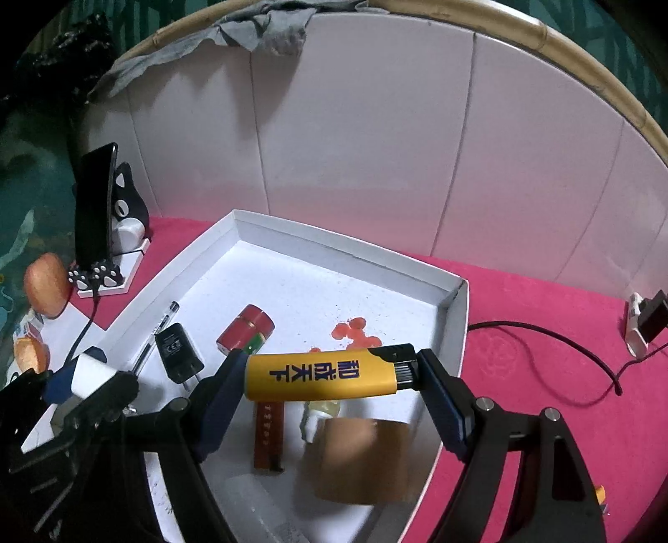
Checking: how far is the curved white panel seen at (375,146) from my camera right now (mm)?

210 mm

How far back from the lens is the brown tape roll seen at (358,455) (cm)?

10.5 cm

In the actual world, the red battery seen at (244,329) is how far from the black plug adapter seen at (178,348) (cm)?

5.9 cm

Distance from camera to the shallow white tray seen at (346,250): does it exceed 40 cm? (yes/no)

no

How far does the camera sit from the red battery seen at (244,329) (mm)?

177 mm

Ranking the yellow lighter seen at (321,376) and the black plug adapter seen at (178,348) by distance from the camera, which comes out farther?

the black plug adapter

